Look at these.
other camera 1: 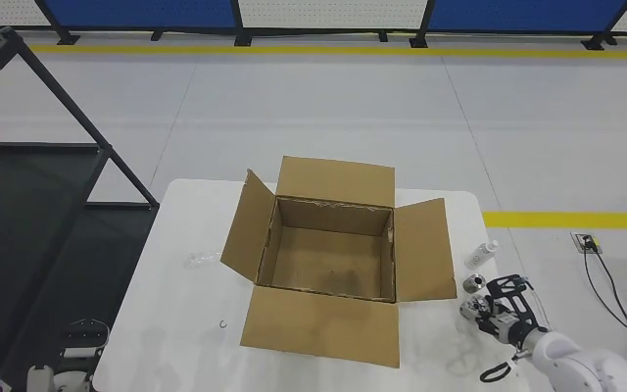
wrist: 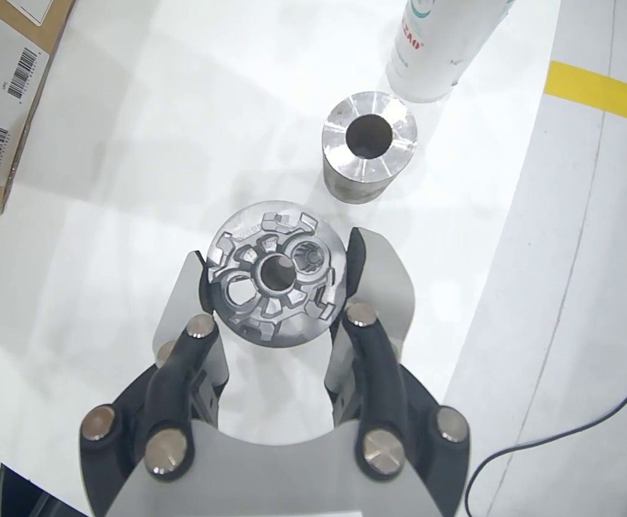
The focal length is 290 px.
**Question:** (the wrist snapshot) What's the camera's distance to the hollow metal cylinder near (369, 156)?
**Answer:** 11.9 centimetres

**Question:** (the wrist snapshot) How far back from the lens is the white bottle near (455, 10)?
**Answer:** 9.5 centimetres

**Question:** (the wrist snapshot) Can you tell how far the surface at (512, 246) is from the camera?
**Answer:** 74.1 centimetres

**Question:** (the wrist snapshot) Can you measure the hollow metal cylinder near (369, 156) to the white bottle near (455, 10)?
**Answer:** 5.8 centimetres

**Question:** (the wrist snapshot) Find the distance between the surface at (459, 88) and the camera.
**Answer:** 16.6 centimetres

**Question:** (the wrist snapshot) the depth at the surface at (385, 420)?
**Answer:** 6.6 centimetres

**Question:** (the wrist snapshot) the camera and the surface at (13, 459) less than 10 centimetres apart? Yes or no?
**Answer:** no

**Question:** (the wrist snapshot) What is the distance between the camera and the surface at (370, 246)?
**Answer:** 10.6 centimetres

